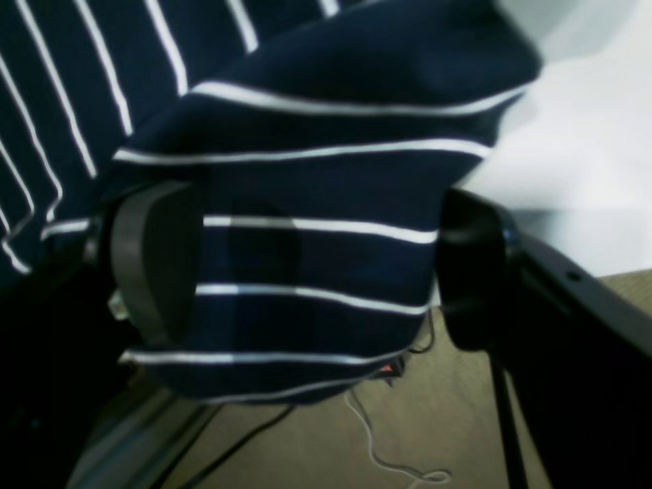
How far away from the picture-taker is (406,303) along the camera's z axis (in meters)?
0.102

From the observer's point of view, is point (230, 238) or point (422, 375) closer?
point (230, 238)

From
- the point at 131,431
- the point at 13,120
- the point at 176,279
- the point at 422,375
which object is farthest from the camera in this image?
the point at 422,375

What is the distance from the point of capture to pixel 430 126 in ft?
0.288

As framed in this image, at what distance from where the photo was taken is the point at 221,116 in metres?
0.098

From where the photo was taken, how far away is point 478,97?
8.5cm

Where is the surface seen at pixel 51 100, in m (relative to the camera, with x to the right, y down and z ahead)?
(-0.109, -0.057, 0.143)

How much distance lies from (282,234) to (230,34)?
0.202ft

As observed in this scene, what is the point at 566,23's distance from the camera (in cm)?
8.8

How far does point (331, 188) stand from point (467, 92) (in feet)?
0.125

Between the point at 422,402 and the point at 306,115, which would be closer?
the point at 306,115

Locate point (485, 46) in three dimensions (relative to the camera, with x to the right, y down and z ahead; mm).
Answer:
(37, -46, 88)

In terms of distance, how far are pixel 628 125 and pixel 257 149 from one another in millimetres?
92

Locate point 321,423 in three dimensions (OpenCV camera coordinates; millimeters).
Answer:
(-13, 500, 1038)

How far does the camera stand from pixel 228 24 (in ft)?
0.364

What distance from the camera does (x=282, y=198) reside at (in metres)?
0.102

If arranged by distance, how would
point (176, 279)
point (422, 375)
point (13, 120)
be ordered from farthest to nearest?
point (422, 375) > point (13, 120) > point (176, 279)

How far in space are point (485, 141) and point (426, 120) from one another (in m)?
0.015

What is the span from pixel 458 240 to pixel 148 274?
66 mm

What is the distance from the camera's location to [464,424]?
35.78 inches

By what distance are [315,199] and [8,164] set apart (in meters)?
0.157

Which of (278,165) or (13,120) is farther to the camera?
(13,120)

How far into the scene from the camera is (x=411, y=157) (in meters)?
0.091
